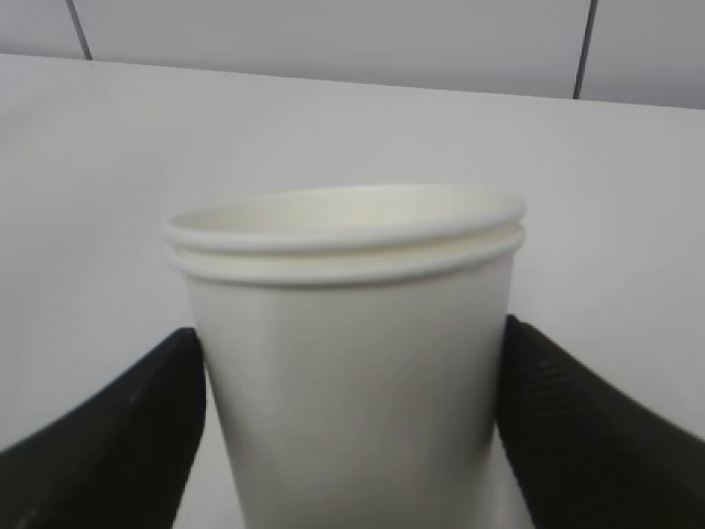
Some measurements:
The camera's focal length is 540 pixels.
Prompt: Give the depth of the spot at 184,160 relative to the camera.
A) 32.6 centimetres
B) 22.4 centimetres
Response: A) 32.6 centimetres

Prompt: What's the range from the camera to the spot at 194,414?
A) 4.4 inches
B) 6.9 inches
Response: A) 4.4 inches

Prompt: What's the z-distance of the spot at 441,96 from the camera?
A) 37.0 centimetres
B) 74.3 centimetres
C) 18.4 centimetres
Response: A) 37.0 centimetres

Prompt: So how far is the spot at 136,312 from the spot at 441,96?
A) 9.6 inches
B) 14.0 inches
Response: A) 9.6 inches

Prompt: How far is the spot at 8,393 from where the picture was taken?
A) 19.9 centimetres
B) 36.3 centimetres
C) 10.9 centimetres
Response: A) 19.9 centimetres

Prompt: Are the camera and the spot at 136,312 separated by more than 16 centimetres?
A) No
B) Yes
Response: B) Yes

